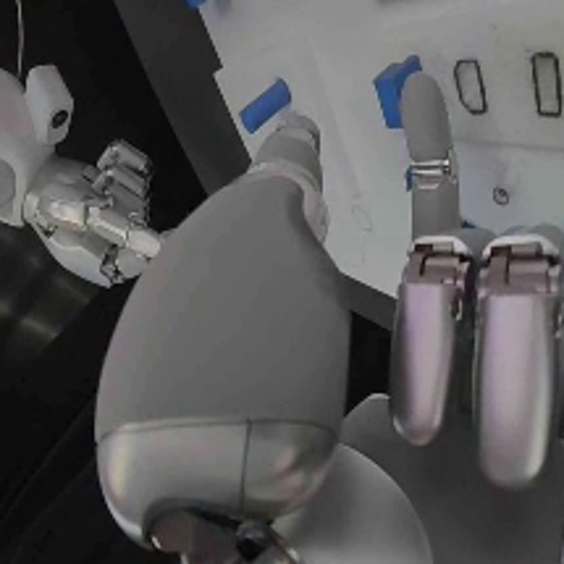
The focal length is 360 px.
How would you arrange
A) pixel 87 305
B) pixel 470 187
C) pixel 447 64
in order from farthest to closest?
1. pixel 87 305
2. pixel 470 187
3. pixel 447 64

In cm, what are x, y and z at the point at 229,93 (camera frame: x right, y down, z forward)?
(-5.4, -13.8, 31.4)

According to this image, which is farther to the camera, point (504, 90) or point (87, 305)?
point (87, 305)

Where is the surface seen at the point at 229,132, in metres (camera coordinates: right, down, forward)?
(-0.069, -0.144, 0.423)

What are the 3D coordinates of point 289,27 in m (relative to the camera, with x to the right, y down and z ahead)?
(0.000, -0.139, 0.220)

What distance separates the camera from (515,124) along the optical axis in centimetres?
12.7

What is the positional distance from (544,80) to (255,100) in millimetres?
184

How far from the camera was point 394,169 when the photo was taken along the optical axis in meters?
0.225

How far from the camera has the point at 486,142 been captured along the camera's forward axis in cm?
15.4

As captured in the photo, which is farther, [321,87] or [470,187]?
[321,87]

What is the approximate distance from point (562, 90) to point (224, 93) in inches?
11.52

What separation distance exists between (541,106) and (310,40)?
0.503 ft

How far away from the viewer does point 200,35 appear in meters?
0.340

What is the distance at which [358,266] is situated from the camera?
1.161 feet

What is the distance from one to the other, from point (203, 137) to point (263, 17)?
0.297 m

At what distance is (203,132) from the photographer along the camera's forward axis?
1.639 ft

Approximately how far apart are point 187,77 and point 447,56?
0.383 m

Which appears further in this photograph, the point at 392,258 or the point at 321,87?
the point at 392,258

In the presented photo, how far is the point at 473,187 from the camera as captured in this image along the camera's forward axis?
0.179 meters

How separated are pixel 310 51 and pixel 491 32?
0.133m

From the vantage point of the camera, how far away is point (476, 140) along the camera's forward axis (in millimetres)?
151

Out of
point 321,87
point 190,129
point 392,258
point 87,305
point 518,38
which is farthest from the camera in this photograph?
point 87,305

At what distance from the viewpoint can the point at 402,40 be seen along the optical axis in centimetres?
15.0
